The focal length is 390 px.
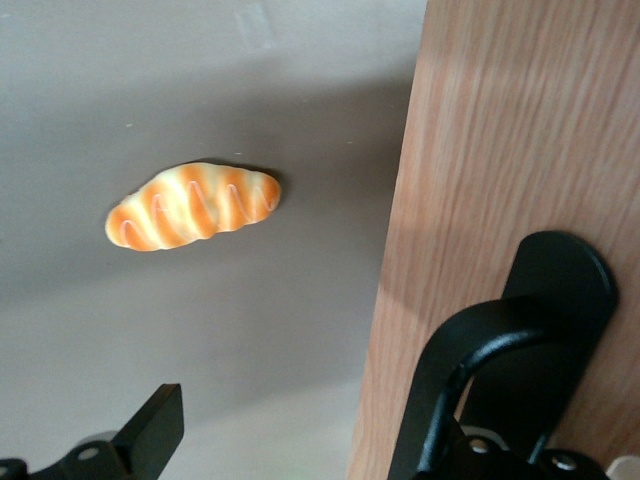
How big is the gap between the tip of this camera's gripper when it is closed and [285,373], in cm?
30.1

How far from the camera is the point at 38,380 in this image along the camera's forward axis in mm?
365

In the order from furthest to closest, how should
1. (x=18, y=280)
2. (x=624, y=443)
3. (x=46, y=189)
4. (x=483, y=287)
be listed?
(x=18, y=280), (x=46, y=189), (x=483, y=287), (x=624, y=443)

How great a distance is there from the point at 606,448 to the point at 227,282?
317 millimetres

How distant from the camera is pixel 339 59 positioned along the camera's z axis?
0.310 metres

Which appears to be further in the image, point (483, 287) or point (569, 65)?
point (483, 287)

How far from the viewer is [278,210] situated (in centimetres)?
35.4

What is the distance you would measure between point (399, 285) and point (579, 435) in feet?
0.296

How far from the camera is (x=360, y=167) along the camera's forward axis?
1.175ft

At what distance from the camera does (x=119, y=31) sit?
26.3 cm

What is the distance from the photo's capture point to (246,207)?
312mm

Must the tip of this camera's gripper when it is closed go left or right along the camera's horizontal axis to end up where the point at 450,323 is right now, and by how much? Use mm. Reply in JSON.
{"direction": "right", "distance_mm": 51}

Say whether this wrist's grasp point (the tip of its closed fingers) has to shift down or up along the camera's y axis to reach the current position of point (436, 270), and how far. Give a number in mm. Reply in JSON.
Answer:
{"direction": "up", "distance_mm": 42}

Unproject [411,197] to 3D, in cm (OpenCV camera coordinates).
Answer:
(3.9, -2.1, 17.3)

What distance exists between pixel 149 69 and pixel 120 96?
0.029m

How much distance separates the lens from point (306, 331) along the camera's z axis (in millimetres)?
428

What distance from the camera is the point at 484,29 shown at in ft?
0.431

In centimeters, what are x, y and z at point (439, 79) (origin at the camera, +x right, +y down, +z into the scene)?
(4.6, -6.5, 15.2)

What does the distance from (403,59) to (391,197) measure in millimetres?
123

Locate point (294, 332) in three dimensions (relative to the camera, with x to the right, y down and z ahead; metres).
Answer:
(-0.031, 0.095, 0.424)

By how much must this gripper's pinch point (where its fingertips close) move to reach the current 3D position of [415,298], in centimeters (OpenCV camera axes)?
(5.4, -2.9, 1.2)

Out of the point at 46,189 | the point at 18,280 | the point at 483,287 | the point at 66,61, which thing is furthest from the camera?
the point at 18,280

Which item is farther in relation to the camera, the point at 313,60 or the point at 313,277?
the point at 313,277

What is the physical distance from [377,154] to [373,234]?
0.082m

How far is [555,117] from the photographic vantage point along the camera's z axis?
11.2cm

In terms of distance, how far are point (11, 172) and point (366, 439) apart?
30.9 cm

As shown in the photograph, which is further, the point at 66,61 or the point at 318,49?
the point at 318,49
